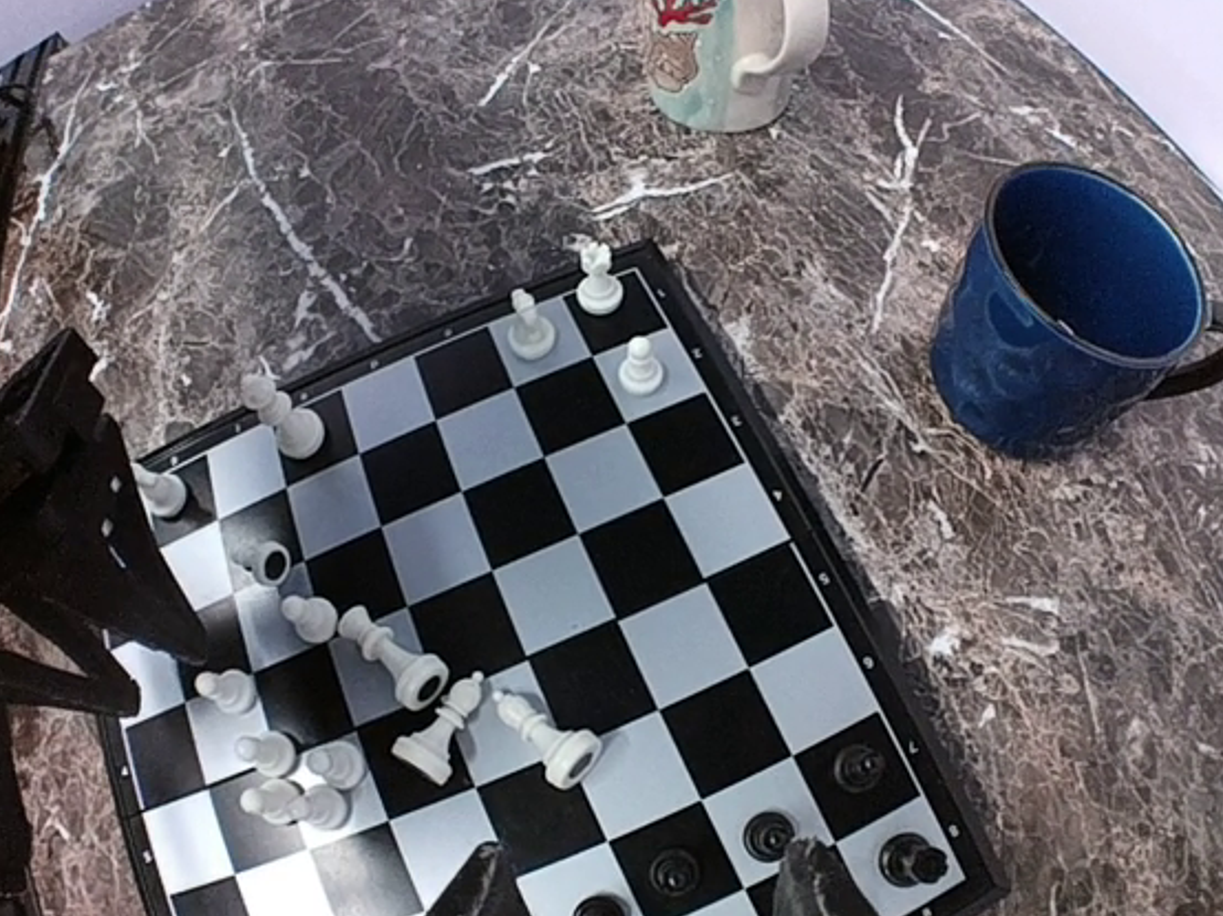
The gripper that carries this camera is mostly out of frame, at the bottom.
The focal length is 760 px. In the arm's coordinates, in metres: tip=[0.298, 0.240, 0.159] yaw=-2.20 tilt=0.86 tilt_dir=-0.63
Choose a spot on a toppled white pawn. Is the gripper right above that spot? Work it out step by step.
Toppled white pawn: at (424, 751)
Spot straight below the gripper: (650, 838)
Offset right in the picture ≈ -0.066 m
Offset up in the picture ≈ 0.025 m
Picture right, in the arm's axes = (cos(yaw), sin(yaw)) = (cos(-2.20), sin(-2.20)) = (-0.589, -0.808)
Picture up, in the arm's axes = (-sin(yaw), cos(yaw)) = (0.808, -0.589)
Move = offset right * picture right + offset up * picture up = -0.066 * (-0.589, -0.808) + 0.025 * (0.808, -0.589) = (0.059, 0.039) m
Goal = tip + move = (0.298, 0.240) + (0.059, 0.039) = (0.357, 0.279) m
Length of the move = sqrt(0.059^2 + 0.039^2) = 0.071 m
Lined up (within 0.02 m)? 0.071 >= 0.02, so no
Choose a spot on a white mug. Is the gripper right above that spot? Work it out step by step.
White mug: at (734, 27)
Spot straight below the gripper: (650, 838)
Offset right in the picture ≈ 0.038 m
Offset up in the picture ≈ 0.312 m
Picture right, in the arm's axes = (cos(yaw), sin(yaw)) = (cos(-2.20), sin(-2.20)) = (-0.589, -0.808)
Picture up, in the arm's axes = (-sin(yaw), cos(yaw)) = (0.808, -0.589)
Move = offset right * picture right + offset up * picture up = 0.038 * (-0.589, -0.808) + 0.312 * (0.808, -0.589) = (0.230, -0.214) m
Goal = tip + move = (0.298, 0.240) + (0.230, -0.214) = (0.528, 0.026) m
Length of the move = sqrt(0.230^2 + (-0.214)^2) = 0.314 m
Lined up (within 0.02 m)? 0.314 >= 0.02, so no
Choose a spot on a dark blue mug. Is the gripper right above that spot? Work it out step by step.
Dark blue mug: at (1076, 310)
Spot straight below the gripper: (650, 838)
Offset right in the picture ≈ 0.179 m
Offset up in the picture ≈ 0.191 m
Picture right, in the arm's axes = (cos(yaw), sin(yaw)) = (cos(-2.20), sin(-2.20)) = (-0.589, -0.808)
Picture up, in the arm's axes = (-sin(yaw), cos(yaw)) = (0.808, -0.589)
Move = offset right * picture right + offset up * picture up = 0.179 * (-0.589, -0.808) + 0.191 * (0.808, -0.589) = (0.049, -0.257) m
Goal = tip + move = (0.298, 0.240) + (0.049, -0.257) = (0.347, -0.017) m
Length of the move = sqrt(0.049^2 + (-0.257)^2) = 0.262 m
Lined up (within 0.02 m)? 0.262 >= 0.02, so no
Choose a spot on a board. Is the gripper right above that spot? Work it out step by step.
Board: at (614, 552)
Spot straight below the gripper: (650, 838)
Offset right in the picture ≈ -0.011 m
Offset up in the picture ≈ 0.093 m
Picture right, in the arm's axes = (cos(yaw), sin(yaw)) = (cos(-2.20), sin(-2.20)) = (-0.589, -0.808)
Picture up, in the arm's axes = (-sin(yaw), cos(yaw)) = (0.808, -0.589)
Move = offset right * picture right + offset up * picture up = -0.011 * (-0.589, -0.808) + 0.093 * (0.808, -0.589) = (0.082, -0.046) m
Goal = tip + move = (0.298, 0.240) + (0.082, -0.046) = (0.380, 0.194) m
Length of the move = sqrt(0.082^2 + (-0.046)^2) = 0.094 m
Lined up (within 0.02 m)? 0.094 >= 0.02, so no
